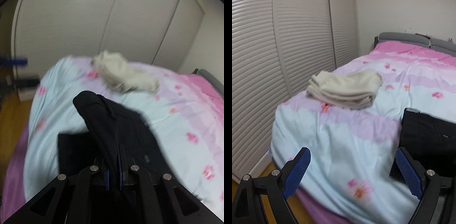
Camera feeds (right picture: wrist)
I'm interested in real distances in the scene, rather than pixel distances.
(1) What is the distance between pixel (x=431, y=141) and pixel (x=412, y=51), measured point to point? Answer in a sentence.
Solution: distance from pixel (x=431, y=141) to pixel (x=412, y=51) is roughly 1403 mm
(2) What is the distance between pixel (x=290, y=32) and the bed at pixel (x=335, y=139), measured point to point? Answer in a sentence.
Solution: distance from pixel (x=290, y=32) to the bed at pixel (x=335, y=139) is roughly 1095 mm
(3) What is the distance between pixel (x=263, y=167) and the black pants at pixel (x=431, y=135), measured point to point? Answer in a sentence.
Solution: distance from pixel (x=263, y=167) to the black pants at pixel (x=431, y=135) is roughly 1195 mm
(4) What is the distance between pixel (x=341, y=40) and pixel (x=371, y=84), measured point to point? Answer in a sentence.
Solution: distance from pixel (x=341, y=40) to pixel (x=371, y=84) is roughly 1600 mm
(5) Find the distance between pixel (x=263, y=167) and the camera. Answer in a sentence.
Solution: The camera is separated from pixel (x=263, y=167) by 800 mm.
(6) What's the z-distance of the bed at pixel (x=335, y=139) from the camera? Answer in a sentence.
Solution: The bed at pixel (x=335, y=139) has a depth from the camera of 293 mm.
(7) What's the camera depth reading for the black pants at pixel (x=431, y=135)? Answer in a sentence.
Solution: In camera coordinates, the black pants at pixel (x=431, y=135) have a depth of 228 mm.
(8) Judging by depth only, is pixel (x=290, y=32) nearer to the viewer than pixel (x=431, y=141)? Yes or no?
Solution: No
